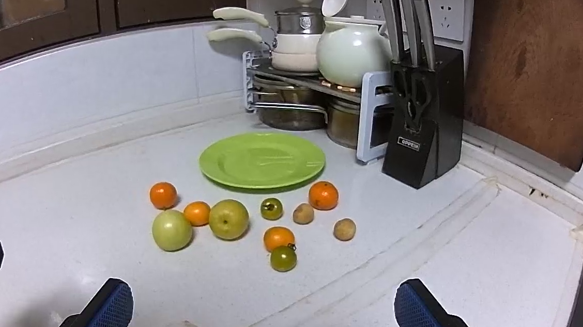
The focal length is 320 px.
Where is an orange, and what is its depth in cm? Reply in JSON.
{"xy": [324, 195], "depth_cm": 43.1}
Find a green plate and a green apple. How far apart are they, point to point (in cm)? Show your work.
Green plate: pixel (246, 160), depth ≈ 58.2 cm
Green apple: pixel (229, 216), depth ≈ 37.3 cm
Difference in the image plane ≈ 8.3 cm
Depth difference = 58.2 - 37.3 = 20.9 cm
Total distance = √(difference in the image plane² + depth difference²) = √(8.3² + 20.9²) = 22.5 cm
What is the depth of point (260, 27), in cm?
73.0
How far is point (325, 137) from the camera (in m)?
0.683
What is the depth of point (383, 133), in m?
0.572
